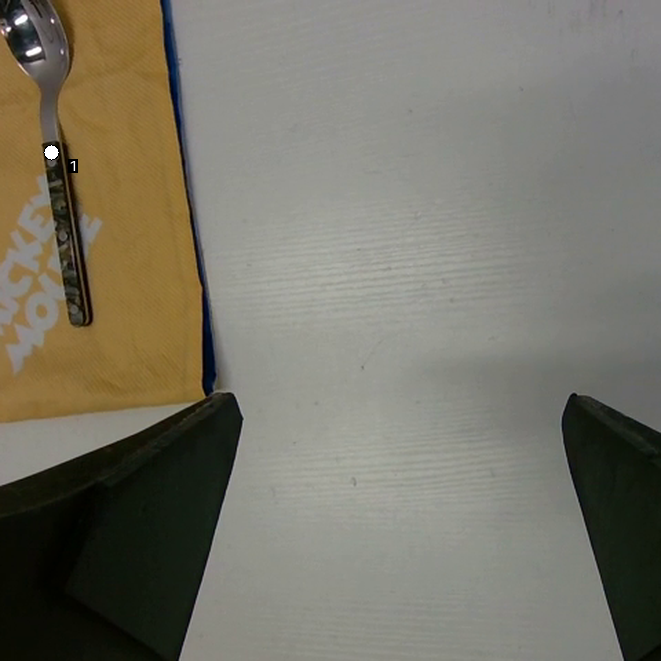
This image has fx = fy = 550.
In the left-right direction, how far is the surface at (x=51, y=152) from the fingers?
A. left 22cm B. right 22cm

A. left 22cm

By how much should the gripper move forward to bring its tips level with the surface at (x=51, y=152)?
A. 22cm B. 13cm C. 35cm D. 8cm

A. 22cm

